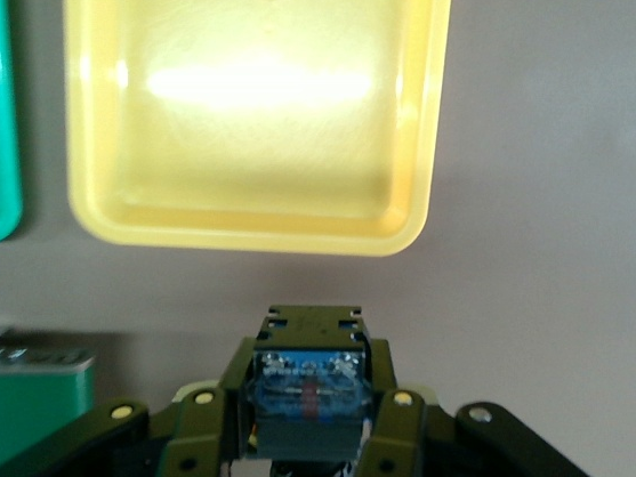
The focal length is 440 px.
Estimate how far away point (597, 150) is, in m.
0.389
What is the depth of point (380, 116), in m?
0.359
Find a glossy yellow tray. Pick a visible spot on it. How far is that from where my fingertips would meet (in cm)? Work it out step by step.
Where the fingertips would meet: at (317, 366), depth: about 16.4 cm
Glossy yellow tray: at (256, 69), depth: about 34.1 cm
Forward = object depth - fingertip depth = 34.1 - 16.4 = 17.7 cm
Right of the fingertips: about -5.9 cm
Down from the fingertips: about -16.5 cm
Distance = sqrt(forward^2 + right^2 + down^2) = sqrt(17.7^2 + (-5.9)^2 + (-16.5)^2) = 24.9 cm
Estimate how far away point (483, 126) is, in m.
0.372
